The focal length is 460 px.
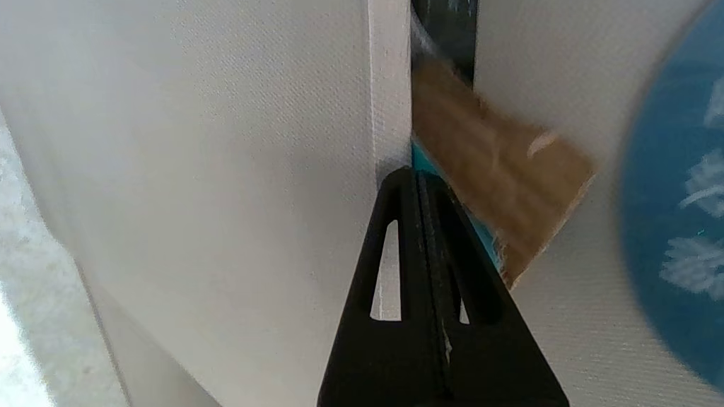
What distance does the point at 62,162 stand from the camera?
376 millimetres

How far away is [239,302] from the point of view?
21.9 cm

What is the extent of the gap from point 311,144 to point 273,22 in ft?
0.12

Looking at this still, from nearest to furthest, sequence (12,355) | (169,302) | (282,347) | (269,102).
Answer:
(269,102) < (282,347) < (169,302) < (12,355)

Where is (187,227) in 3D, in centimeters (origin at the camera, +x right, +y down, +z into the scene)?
(-8.7, 1.2, 23.3)

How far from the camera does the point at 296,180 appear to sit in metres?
0.15

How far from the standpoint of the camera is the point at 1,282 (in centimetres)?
54.6

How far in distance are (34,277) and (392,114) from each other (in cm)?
61.7

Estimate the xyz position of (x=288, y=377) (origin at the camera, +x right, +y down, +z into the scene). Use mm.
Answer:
(-33, 79, 210)

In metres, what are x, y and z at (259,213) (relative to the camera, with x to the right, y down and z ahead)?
(-0.038, 0.004, 0.175)

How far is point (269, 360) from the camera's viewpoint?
21.9 centimetres

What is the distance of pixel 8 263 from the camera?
54.7cm

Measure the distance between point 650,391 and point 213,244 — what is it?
0.579 feet

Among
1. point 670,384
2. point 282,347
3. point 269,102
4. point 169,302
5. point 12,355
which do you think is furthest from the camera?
point 12,355

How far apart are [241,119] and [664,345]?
137 millimetres

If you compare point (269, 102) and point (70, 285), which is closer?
point (269, 102)

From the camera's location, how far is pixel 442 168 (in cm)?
11.9

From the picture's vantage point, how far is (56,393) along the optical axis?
2.053ft

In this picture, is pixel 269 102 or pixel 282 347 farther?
pixel 282 347

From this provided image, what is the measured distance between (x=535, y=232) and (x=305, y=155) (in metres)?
0.07

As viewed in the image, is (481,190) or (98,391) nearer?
(481,190)

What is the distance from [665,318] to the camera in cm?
9.5

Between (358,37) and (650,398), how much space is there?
108 millimetres
